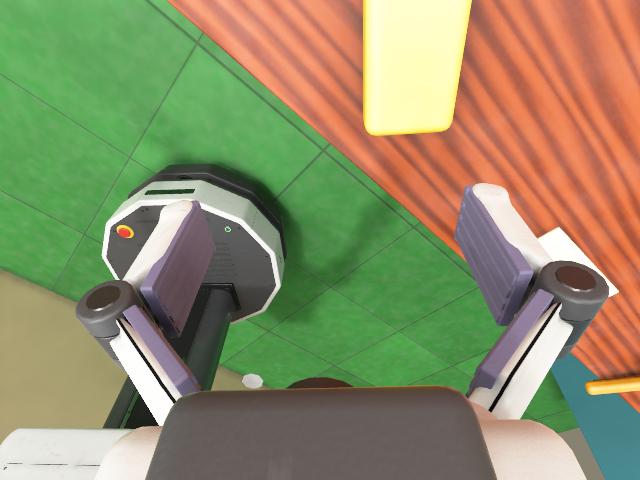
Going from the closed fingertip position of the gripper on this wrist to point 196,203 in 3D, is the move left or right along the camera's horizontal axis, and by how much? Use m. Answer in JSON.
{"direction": "left", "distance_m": 0.050}

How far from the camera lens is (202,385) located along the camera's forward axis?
919 millimetres

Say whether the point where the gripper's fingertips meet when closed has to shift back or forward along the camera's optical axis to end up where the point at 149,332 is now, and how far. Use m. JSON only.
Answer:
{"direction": "back", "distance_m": 0.050}

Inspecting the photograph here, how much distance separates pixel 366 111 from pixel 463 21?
73 mm

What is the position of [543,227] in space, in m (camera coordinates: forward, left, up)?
(0.325, -0.207, 0.012)

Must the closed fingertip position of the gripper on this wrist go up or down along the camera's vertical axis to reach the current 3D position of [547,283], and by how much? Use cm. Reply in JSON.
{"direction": "down", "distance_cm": 1.9}

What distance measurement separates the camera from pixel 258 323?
1.710 meters

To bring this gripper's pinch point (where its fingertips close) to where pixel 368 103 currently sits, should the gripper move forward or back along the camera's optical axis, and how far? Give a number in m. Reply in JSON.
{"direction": "forward", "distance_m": 0.096}

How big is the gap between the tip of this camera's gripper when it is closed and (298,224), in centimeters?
117.6

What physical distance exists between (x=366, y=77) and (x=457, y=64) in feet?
0.180

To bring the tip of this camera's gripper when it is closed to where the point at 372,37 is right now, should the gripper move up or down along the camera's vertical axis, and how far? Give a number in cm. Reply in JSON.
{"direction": "up", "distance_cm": 11.0}

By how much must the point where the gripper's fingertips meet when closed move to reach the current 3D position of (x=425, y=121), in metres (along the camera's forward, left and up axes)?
(0.099, -0.066, 0.071)

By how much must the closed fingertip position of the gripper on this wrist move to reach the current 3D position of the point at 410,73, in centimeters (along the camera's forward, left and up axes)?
(8.1, -5.2, 9.4)

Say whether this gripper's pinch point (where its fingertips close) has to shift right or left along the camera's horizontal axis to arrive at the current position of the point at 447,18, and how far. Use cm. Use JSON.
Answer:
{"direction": "right", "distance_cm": 6.7}

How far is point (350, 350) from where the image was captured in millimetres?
1830

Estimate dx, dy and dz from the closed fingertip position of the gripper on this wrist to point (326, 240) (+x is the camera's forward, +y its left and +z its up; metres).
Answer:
(1.217, -0.021, -0.011)

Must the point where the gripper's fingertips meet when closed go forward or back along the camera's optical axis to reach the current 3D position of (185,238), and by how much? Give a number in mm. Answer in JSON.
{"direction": "back", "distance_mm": 19}

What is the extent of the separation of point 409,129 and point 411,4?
0.072 metres

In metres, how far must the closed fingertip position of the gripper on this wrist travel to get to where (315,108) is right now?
0.155

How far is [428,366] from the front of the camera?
190.1 centimetres
